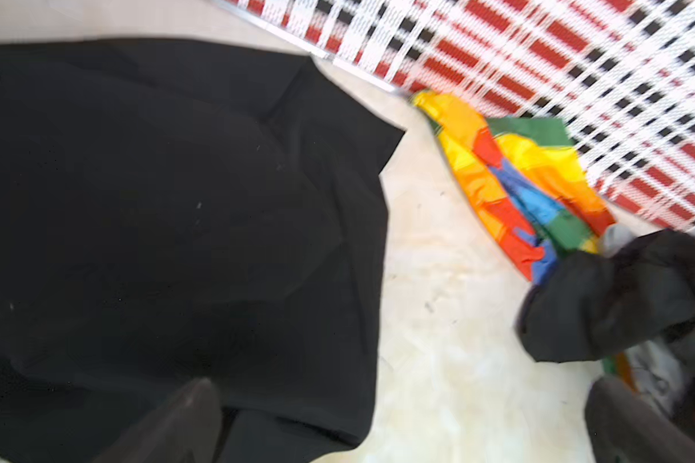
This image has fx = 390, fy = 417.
Please find the distance between the cloth at (148, 196) and the gripper's fingertips.

~18.2 cm.

